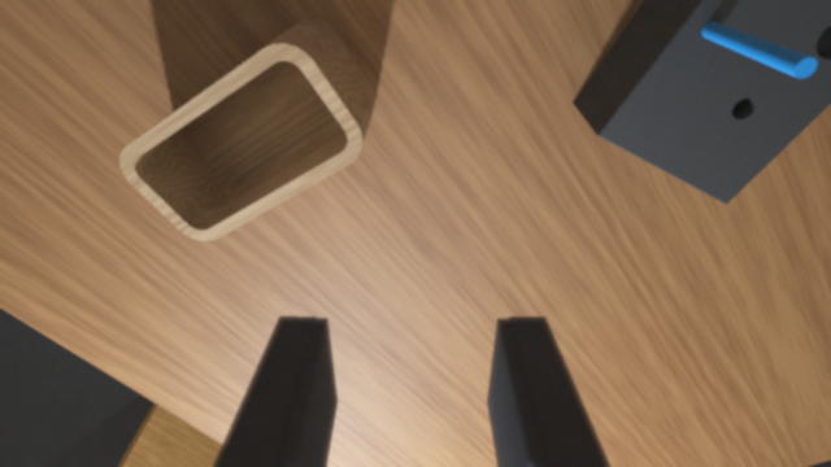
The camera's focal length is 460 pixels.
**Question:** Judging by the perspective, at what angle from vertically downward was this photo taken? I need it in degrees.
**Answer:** About 34°

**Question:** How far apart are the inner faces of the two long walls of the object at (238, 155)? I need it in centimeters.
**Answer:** About 3.8 cm

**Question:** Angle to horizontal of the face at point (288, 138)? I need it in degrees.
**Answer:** About 0°

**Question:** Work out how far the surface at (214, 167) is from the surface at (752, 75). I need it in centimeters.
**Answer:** About 22.7 cm

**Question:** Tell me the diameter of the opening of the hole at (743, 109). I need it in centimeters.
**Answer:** About 0.8 cm

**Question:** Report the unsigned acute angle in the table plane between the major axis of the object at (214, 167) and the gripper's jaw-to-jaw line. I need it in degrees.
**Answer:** About 31°

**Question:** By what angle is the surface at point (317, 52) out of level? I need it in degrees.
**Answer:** About 90°

